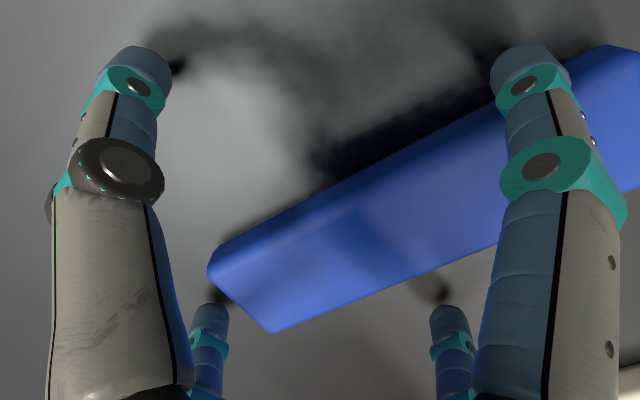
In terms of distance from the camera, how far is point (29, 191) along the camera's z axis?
13.2 cm

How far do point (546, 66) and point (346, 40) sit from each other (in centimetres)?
5.2

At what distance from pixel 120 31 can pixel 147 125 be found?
0.155 ft

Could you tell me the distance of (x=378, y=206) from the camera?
0.111 m

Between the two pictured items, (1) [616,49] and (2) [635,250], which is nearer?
(1) [616,49]

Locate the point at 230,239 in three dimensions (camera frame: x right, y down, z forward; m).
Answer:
(-0.037, 0.016, 0.142)

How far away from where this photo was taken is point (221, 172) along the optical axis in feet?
0.412

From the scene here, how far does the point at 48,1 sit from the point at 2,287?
0.444 feet

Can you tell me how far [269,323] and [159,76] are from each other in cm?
10.0

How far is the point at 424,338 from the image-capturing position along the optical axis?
0.174 meters

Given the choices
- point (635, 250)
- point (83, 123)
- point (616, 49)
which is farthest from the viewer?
point (635, 250)

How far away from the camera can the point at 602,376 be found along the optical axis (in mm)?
41

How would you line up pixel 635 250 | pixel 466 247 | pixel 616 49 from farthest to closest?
1. pixel 635 250
2. pixel 466 247
3. pixel 616 49

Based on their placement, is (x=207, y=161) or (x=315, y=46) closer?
(x=315, y=46)

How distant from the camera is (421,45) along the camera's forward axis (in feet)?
0.333

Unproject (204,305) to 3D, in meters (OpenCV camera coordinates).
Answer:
(-0.050, 0.046, 0.151)

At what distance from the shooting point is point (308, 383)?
19.9cm

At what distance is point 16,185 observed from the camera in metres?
0.131

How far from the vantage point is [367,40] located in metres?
0.101

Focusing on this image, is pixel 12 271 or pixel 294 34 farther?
pixel 12 271

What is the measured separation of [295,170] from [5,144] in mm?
102

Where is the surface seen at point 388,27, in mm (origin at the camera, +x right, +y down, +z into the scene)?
(20, -49, 99)

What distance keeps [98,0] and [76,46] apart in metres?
0.016
